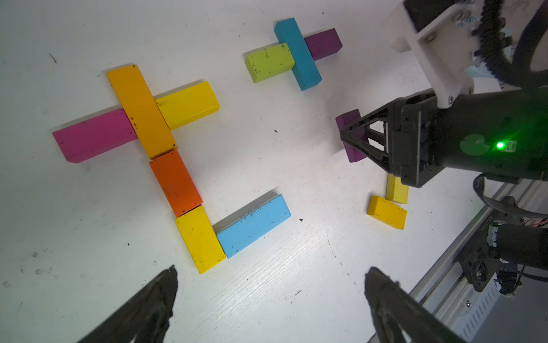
The left/right gap between the gripper fingers and the magenta at (95, 135) measures 7 in left.
To line up on the magenta at (95, 135), the camera view shows the gripper should go up.
From where the picture was taken, the magenta at (95, 135) is about 7 in away.
